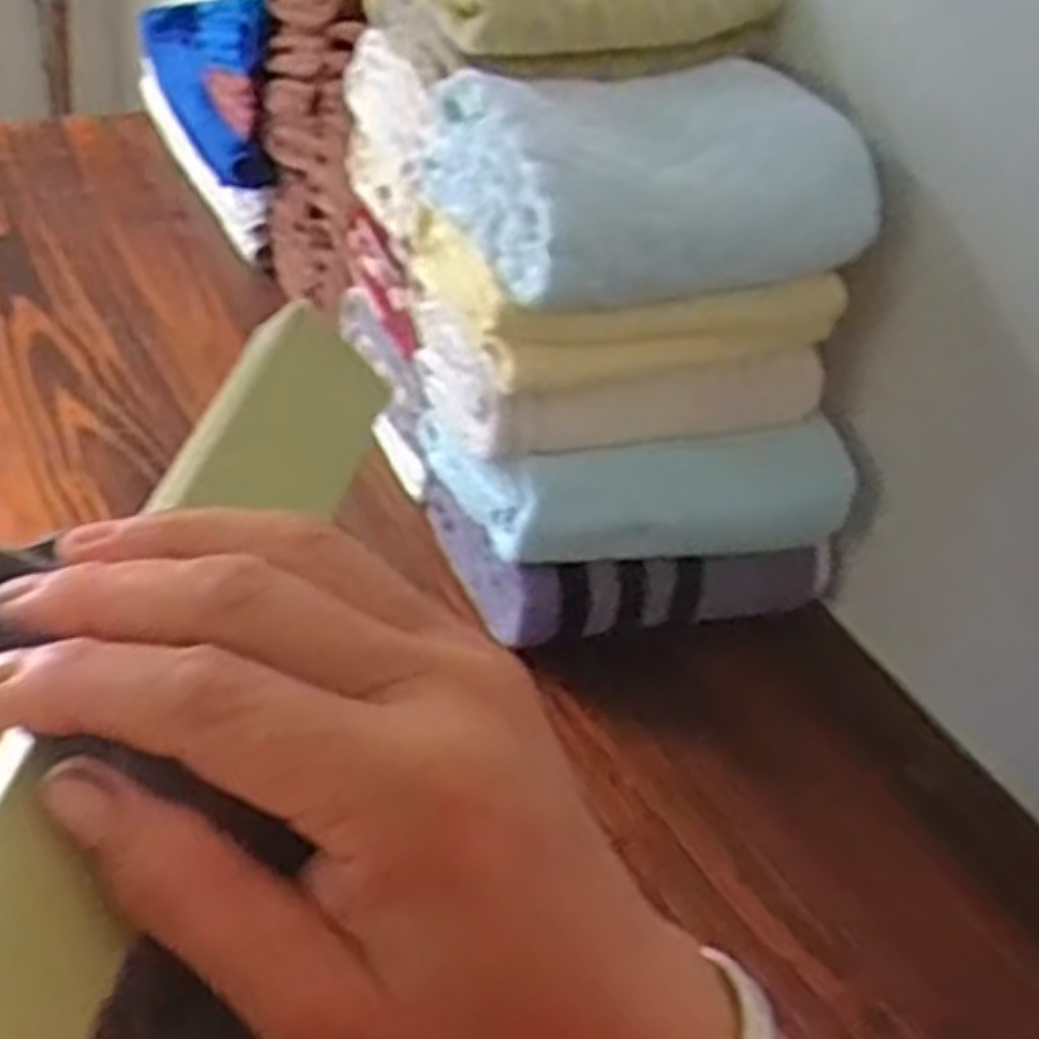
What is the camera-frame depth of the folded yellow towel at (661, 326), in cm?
61.6
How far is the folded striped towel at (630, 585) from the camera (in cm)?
68.1
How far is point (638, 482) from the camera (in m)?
0.621
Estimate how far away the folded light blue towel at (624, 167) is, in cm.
58.3
